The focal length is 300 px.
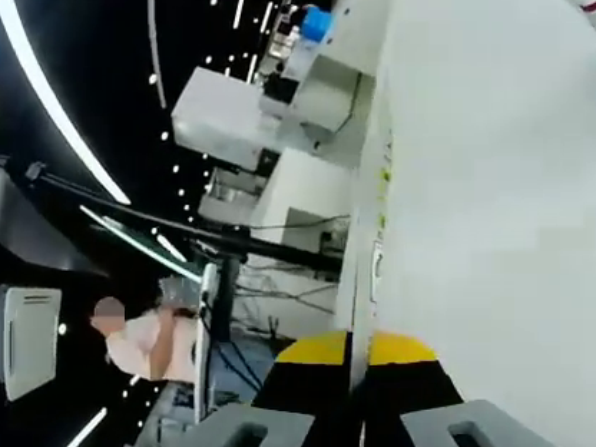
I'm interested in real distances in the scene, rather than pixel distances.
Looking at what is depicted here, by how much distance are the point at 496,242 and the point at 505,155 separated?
2.61 inches

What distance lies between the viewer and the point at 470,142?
8.70 inches

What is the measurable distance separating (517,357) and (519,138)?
15.0 centimetres

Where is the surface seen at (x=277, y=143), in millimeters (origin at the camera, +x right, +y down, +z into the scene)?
(-337, -1198, 4513)

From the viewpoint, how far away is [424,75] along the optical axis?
1.100ft

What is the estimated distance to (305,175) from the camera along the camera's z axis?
197.5 cm

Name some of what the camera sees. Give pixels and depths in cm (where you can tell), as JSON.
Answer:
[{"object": "tabletop", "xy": [569, 262], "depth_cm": 11.1}, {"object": "packet", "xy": [366, 234]}]

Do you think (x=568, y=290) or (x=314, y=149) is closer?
(x=568, y=290)

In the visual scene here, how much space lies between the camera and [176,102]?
4.37m

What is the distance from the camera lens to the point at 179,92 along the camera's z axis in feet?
14.62

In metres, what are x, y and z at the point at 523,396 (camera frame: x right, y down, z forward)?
(0.117, 0.102, 0.113)

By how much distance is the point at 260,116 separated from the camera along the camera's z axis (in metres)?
4.49

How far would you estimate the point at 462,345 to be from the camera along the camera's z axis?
17.6 centimetres

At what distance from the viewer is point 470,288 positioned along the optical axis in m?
0.18

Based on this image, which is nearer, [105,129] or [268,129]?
[105,129]

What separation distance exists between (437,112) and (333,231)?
181.0 centimetres

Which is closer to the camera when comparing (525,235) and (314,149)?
(525,235)

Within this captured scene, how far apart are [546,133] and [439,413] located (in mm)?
185
